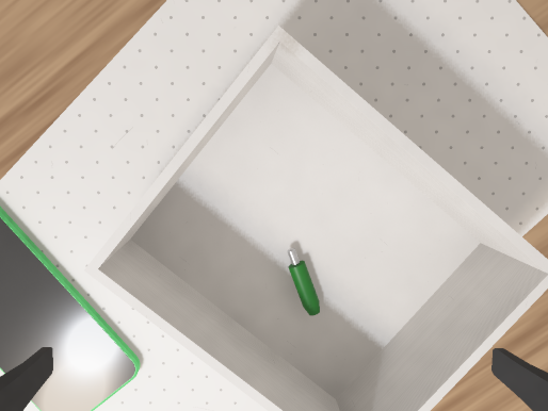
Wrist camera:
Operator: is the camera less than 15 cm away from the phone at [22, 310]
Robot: no
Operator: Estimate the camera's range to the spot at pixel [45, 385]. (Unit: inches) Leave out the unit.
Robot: 12.7
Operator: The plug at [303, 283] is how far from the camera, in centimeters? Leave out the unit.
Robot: 31.7
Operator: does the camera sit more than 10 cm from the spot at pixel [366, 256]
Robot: yes
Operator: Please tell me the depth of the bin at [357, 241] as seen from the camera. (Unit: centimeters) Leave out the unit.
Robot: 32.7
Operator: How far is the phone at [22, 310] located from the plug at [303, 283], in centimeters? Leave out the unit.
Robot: 18.7
